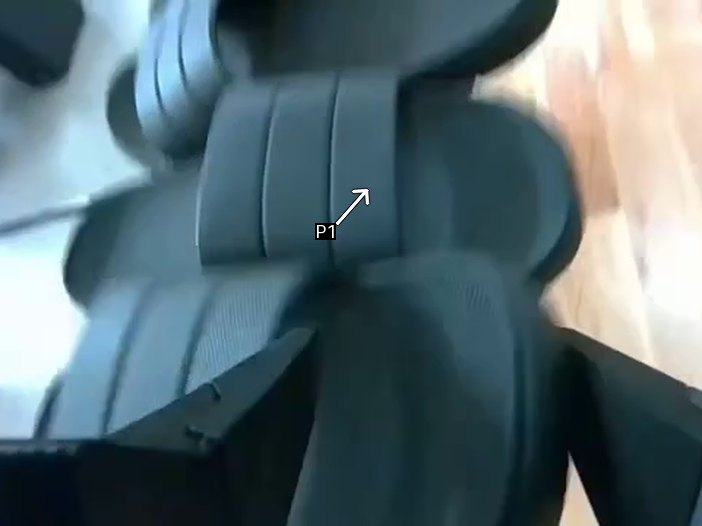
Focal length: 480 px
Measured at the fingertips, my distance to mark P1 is 6.4 centimeters.
